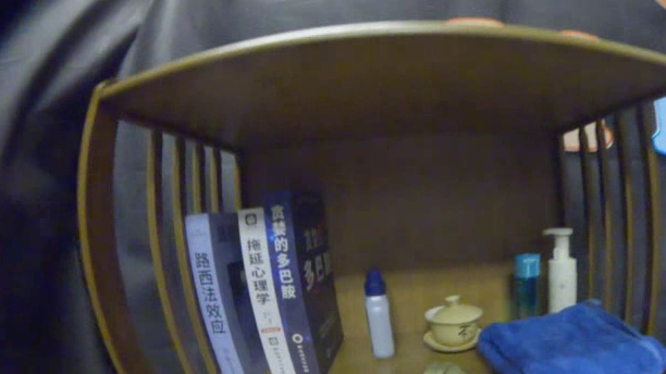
Operator: How far away from the viewer does the small lidded teacup near (454, 323) sit? A rough figure will do.
Robot: 398 millimeters.
Operator: Which is the more faraway one, the wooden cabinet near (404, 86) or the small white bottle near (378, 315)?
Robot: The small white bottle.
Operator: How far does the camera sit from the blue container near (526, 284)? A rough figure will do.
Robot: 430 millimeters.
Operator: Please compute the straight-line distance between the folded blue towel near (574, 352) and the spot at pixel (586, 184). A rough figure will do.
Robot: 289 millimeters.
Operator: Find the depth of the spot at pixel (586, 184). A rough figure will do.
Robot: 415 millimeters.
Operator: Is the folded blue towel near (574, 352) nearer to the camera than the spot at pixel (234, 190), or the other way round?
Robot: The folded blue towel near (574, 352).
Operator: depth of the spot at pixel (412, 266)
A rough figure will do.
Robot: 538 millimeters.
Operator: I'd like the distance from the camera to the spot at pixel (214, 110). A rough figure will do.
Robot: 375 millimeters.
